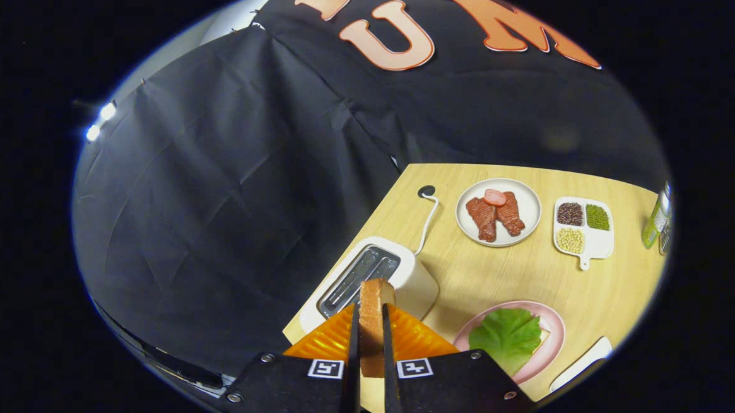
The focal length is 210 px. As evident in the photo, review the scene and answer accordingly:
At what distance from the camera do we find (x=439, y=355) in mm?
60

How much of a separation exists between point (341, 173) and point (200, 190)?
2.245 ft

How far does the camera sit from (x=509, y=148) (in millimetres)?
567

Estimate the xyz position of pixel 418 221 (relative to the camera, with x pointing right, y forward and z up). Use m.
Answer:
(0.140, 0.553, -0.044)

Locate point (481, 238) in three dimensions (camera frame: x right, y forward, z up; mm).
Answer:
(246, 394, -74)

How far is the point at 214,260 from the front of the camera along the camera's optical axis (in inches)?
26.48

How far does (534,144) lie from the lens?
470 mm

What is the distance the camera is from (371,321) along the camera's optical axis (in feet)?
0.359

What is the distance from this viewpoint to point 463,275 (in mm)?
369

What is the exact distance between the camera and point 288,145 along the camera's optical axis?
88.2 cm

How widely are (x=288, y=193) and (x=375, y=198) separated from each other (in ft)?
1.543

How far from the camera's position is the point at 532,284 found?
26.5cm

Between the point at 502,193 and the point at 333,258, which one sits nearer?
the point at 502,193

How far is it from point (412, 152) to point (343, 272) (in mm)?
885

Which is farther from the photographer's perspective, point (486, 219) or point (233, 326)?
point (233, 326)

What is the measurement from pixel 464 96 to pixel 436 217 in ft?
1.542

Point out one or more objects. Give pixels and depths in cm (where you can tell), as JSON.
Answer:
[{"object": "pink plate", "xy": [552, 349]}, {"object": "white toaster", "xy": [404, 277], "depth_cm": 25.9}]
